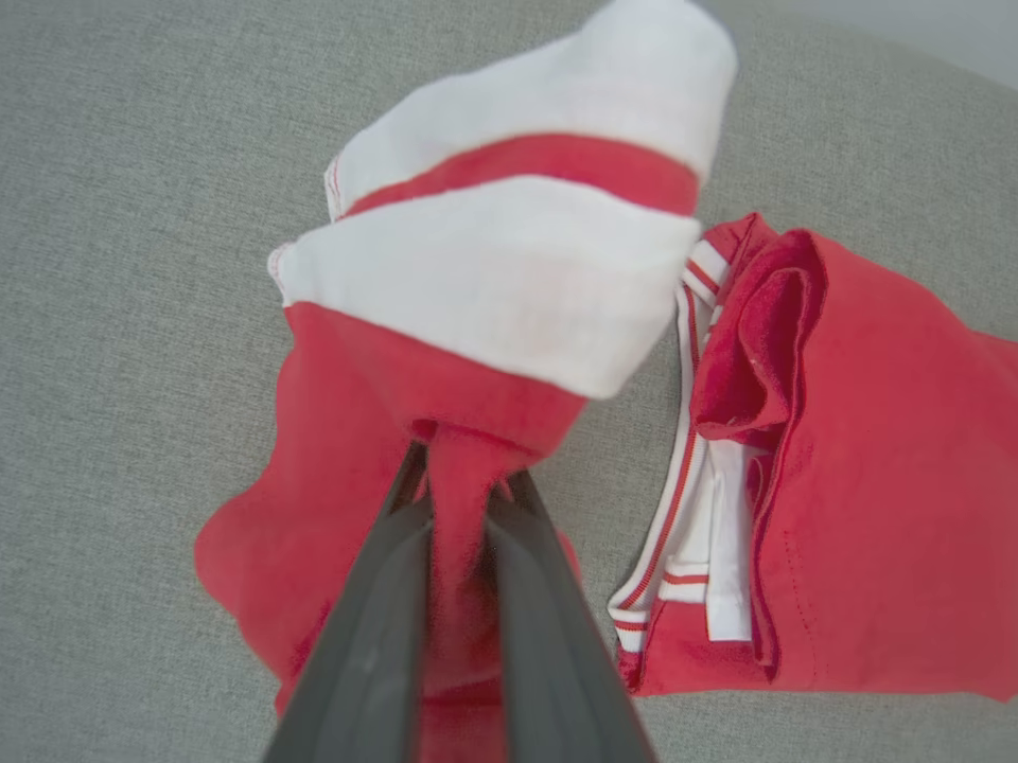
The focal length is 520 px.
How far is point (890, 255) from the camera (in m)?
0.238
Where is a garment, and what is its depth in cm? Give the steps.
Location: (920, 473)
Edge pixels: (832, 690), (921, 286)
Apparent size = √((921 − 832)² + (690 − 286)²) = 414 px
True size ≈ 15.1 cm
Depth = focal length × true size / apparent size = 520 × 15.1 / 414 = 19.0 cm
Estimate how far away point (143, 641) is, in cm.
19.1
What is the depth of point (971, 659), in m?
0.179
